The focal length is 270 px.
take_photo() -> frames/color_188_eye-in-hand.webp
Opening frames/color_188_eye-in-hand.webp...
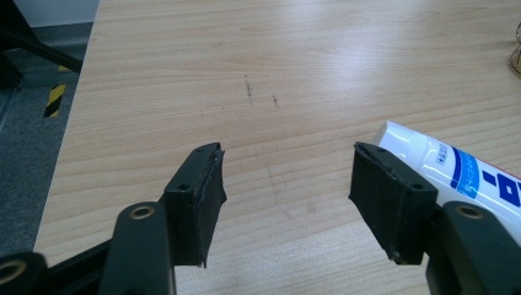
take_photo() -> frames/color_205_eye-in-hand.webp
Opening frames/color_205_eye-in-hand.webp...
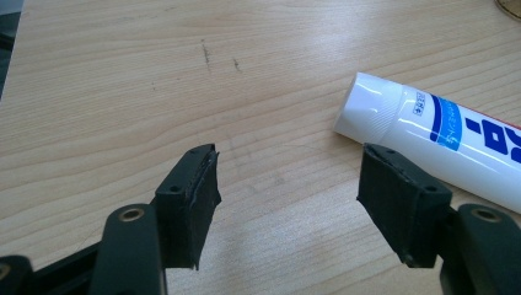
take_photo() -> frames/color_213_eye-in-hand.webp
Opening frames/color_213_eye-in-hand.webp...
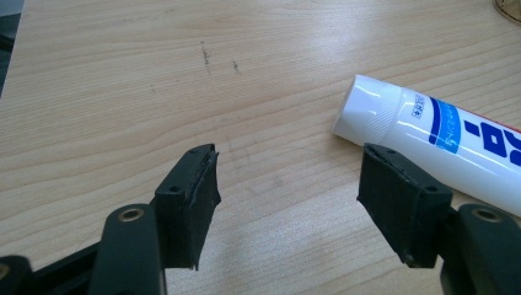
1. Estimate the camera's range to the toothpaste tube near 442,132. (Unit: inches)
About 5.1 inches.
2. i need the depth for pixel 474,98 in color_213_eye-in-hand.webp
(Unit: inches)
Around 7.4 inches.
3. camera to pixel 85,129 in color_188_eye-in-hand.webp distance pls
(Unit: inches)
Somewhere near 8.2 inches.
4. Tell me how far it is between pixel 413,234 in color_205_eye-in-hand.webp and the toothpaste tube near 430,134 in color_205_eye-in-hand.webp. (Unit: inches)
Roughly 3.1 inches in a straight line.
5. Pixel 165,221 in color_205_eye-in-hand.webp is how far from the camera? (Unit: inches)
Approximately 2.7 inches.
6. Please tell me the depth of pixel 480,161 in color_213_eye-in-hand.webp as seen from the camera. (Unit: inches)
5.1 inches.
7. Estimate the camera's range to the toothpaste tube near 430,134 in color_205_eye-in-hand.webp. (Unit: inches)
Approximately 5.2 inches.
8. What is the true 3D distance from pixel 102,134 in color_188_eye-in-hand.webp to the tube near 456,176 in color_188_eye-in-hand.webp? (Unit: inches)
The distance is about 9.5 inches.
